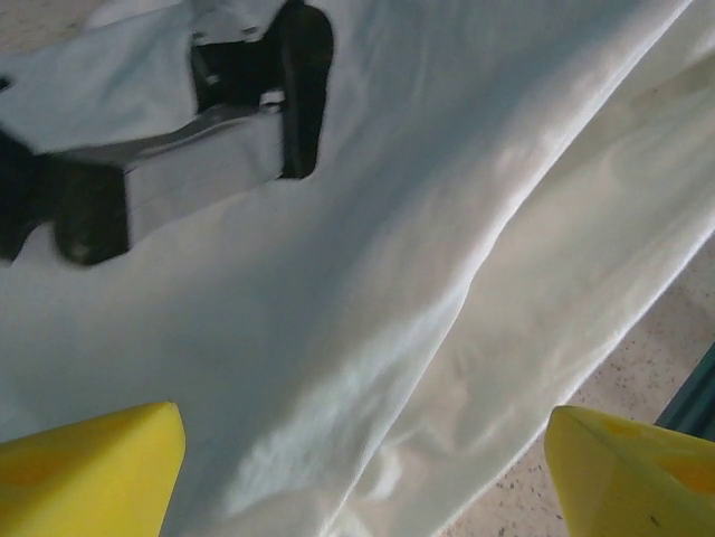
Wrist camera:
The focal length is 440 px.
[request] What's the distance from my viewpoint to the spot at 582,120 (centimeters)?
[reply] Around 10.6 cm.
[request] Which one is more in the foreground, the spot at 28,420 or the spot at 430,178?
[reply] The spot at 430,178.
[request] I'm wondering how far the spot at 28,420 is from the spot at 582,120. Measure in centimeters.
[reply] Around 22.2 cm.
